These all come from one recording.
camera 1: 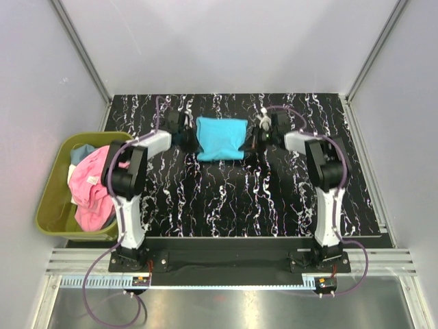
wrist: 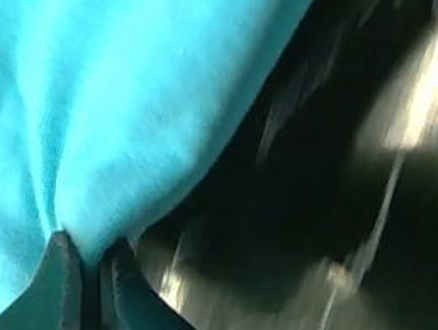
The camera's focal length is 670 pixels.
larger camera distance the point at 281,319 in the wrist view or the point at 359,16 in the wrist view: point at 281,319 in the wrist view
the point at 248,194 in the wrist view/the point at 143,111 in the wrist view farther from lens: point at 248,194 in the wrist view
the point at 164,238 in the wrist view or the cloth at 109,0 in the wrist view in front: cloth at 109,0 in the wrist view
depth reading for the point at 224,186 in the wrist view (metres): 0.158
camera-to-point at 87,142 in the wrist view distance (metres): 0.138
